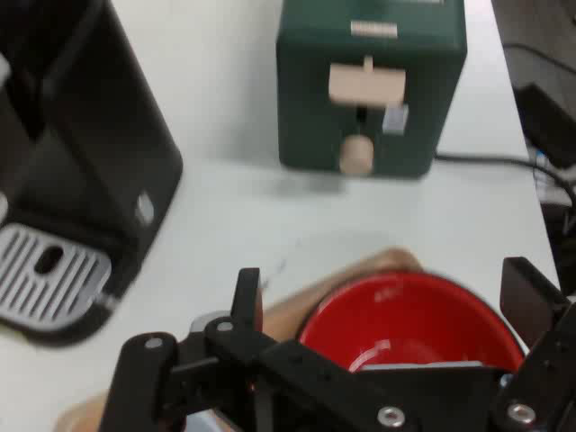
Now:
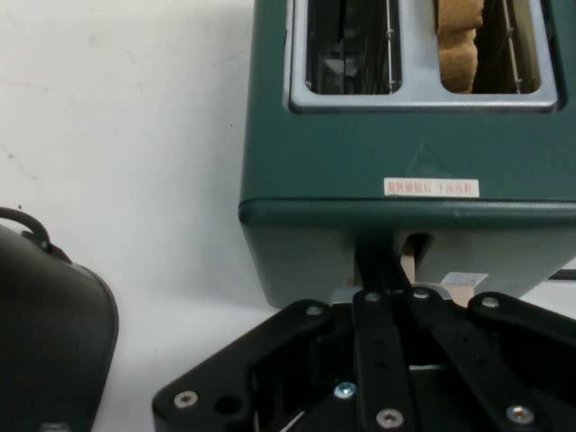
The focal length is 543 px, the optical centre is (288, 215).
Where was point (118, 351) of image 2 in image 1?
[185, 191]
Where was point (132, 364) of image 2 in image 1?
[193, 198]
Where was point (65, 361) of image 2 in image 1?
[162, 170]
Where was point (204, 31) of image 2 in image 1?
[252, 18]
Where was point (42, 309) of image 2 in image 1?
[157, 129]
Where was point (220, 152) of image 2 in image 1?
[258, 87]
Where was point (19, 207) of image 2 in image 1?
hidden
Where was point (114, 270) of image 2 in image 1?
[184, 148]
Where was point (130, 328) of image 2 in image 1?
[193, 179]
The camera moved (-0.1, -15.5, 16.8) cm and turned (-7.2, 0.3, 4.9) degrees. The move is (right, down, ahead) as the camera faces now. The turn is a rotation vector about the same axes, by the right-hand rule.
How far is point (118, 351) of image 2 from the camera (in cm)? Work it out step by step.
Match in image 1: (185, 191)
Lens distortion: small
Without the rotation = (185, 191) rotated by (7.2, -0.3, -4.9) degrees = (176, 131)
Parallax in y = 131 − 351 = -220 px
Pixels from centre = 131 − 215 = -84 px
Depth = (focal length × move down − pixels from centre × move ahead) / parallax = (543 × (-15.5) − (-84) × 16.8) / (-220) = (-8416.5 − (-1411.2)) / (-220) = -7005.3 / (-220) = 31.8 cm
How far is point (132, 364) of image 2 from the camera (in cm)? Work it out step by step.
Match in image 1: (193, 198)
Lens distortion: small
Without the rotation = (193, 198) rotated by (7.2, -0.3, -4.9) degrees = (185, 138)
Parallax in y = 138 − 364 = -226 px
Pixels from centre = 138 − 215 = -77 px
Depth = (focal length × move down − pixels from centre × move ahead) / parallax = (543 × (-15.5) − (-77) × 16.8) / (-226) = (-8416.5 − (-1293.6)) / (-226) = -7122.9 / (-226) = 31.5 cm
